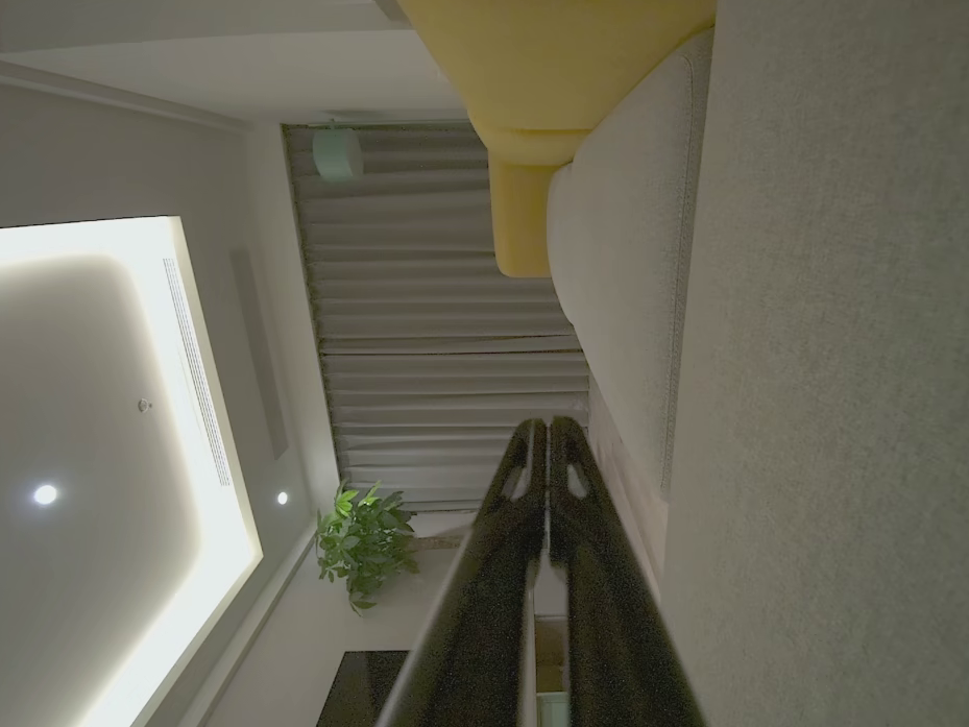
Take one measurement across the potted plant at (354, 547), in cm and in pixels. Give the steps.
Physical size ≈ 63.0 cm
Edges: (317, 551), (412, 542)
Apparent size = √((412 − 317)² + (551 − 542)²) = 95 px
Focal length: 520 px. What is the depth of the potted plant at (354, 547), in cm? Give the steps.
Depth = focal length × physical size ÷ apparent size = 520 × 63.0 ÷ 95 = 344.8 cm
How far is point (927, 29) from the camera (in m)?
0.143
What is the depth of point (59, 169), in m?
2.054
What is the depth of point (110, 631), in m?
2.347
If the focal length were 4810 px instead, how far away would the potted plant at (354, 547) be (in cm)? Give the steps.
Depth = focal length × physical size ÷ apparent size = 4810 × 63.0 ÷ 95 = 3189.8 cm
